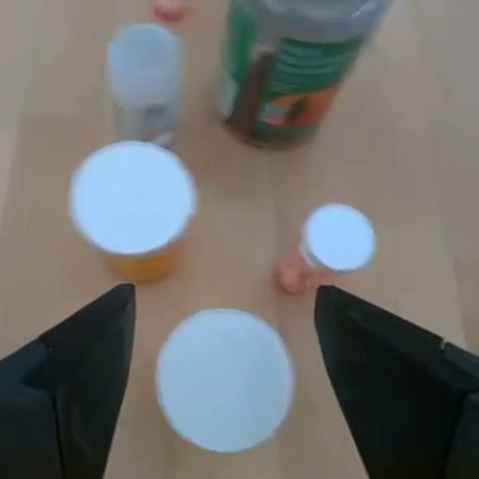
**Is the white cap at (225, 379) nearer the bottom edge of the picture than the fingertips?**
Yes.

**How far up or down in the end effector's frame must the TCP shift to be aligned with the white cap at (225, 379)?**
3.4 cm down.

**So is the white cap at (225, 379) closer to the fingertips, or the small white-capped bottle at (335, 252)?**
The white cap.

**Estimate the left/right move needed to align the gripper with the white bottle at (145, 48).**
2.9 cm left.

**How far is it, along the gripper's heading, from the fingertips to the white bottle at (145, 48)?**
Around 10.6 cm.

